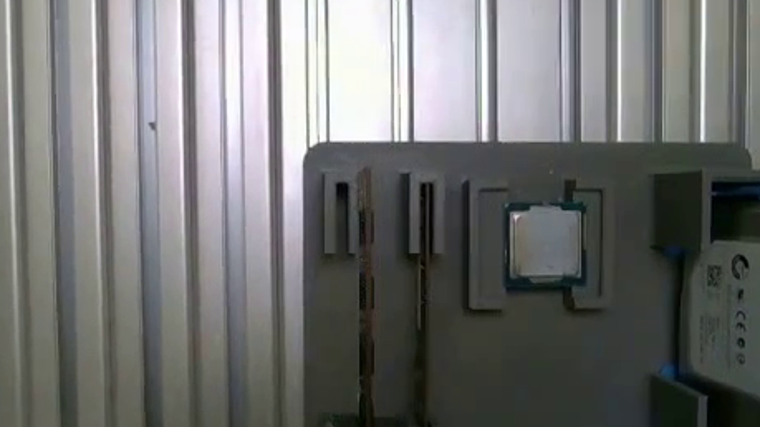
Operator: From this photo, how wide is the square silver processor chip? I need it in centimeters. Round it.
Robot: 3 centimeters
